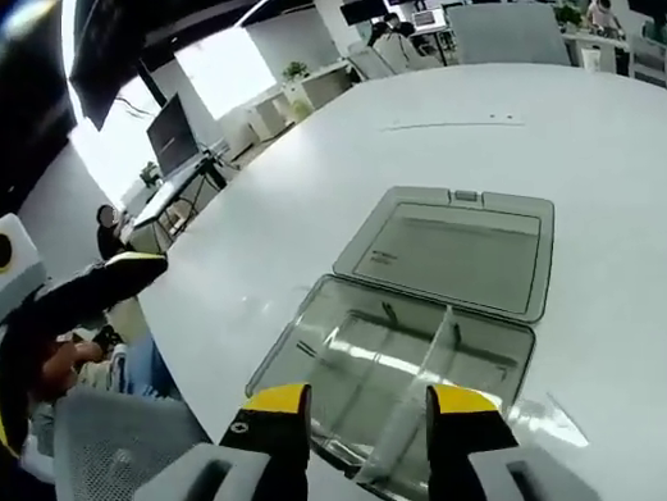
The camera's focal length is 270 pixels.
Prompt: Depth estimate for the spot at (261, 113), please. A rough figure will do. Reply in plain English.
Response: The range from the camera to the spot at (261, 113) is 402 centimetres.

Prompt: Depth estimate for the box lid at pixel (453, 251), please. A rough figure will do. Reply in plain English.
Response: The range from the camera to the box lid at pixel (453, 251) is 20 centimetres.

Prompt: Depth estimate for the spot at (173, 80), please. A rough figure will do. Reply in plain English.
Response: The range from the camera to the spot at (173, 80) is 325 centimetres.

